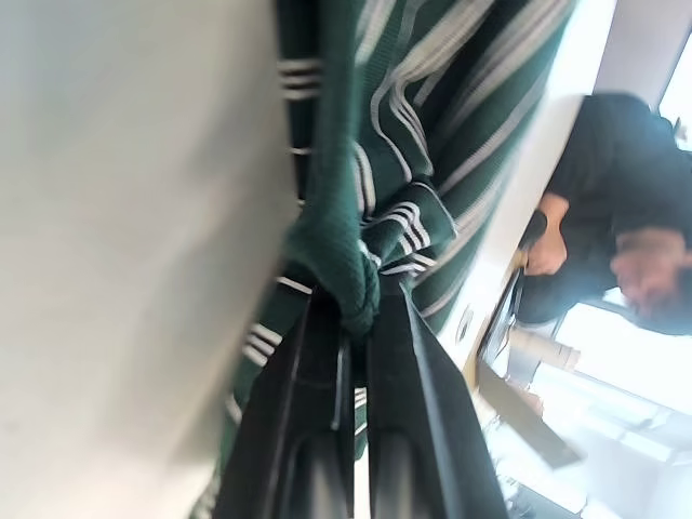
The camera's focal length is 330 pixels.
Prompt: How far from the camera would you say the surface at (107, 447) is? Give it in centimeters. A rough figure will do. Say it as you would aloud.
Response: eight centimetres

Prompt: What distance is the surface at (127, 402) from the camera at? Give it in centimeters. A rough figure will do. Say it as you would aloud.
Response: nine centimetres

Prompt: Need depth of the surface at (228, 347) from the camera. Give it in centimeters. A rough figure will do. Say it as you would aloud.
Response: ten centimetres

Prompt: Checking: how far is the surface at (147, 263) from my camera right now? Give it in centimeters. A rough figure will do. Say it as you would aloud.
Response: eight centimetres

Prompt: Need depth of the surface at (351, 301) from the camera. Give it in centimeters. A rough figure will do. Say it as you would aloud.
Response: seven centimetres

